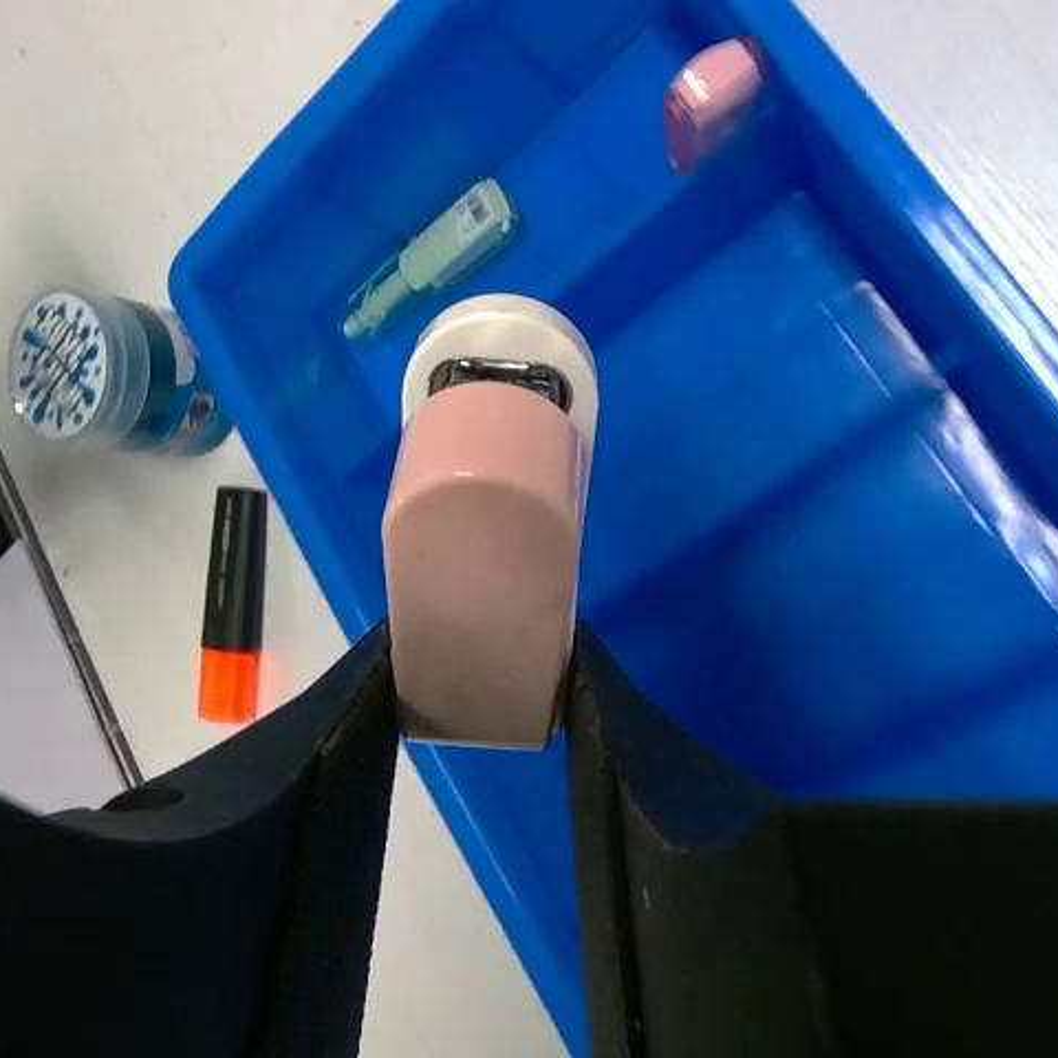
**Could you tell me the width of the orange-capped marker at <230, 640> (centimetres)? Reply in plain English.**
In reality, the orange-capped marker at <230, 640> is 2.5 cm wide.

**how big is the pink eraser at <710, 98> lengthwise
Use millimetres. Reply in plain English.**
The longest measurement of the pink eraser at <710, 98> is around 31 mm.

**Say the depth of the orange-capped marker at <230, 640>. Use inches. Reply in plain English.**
The range from the camera to the orange-capped marker at <230, 640> is 15.0 in.

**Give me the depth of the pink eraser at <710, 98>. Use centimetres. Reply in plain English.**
The pink eraser at <710, 98> sits 21.0 cm from the camera.

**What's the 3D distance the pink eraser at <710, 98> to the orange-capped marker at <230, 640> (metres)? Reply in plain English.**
The Euclidean distance from the pink eraser at <710, 98> to the orange-capped marker at <230, 640> measures 0.287 m.

